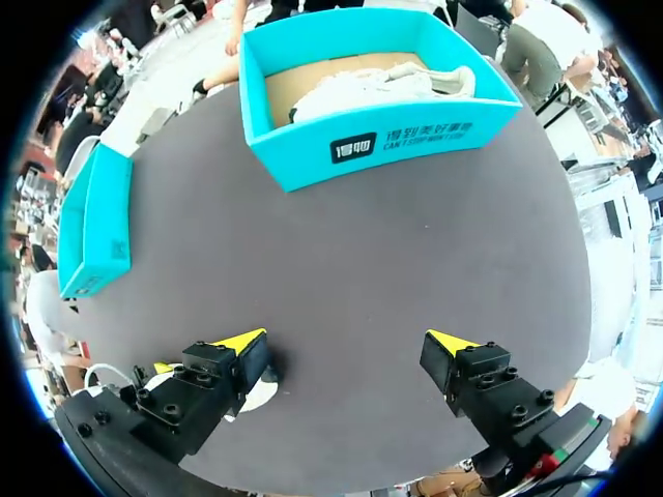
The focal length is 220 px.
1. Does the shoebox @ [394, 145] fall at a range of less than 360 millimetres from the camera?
Yep.
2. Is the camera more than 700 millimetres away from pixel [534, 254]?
Nope.
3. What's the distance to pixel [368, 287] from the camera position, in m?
0.303 metres.
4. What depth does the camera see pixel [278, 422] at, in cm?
28.5 centimetres.
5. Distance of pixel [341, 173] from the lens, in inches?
12.1 inches.
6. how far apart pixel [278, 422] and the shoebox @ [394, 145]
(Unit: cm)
47.9 centimetres.
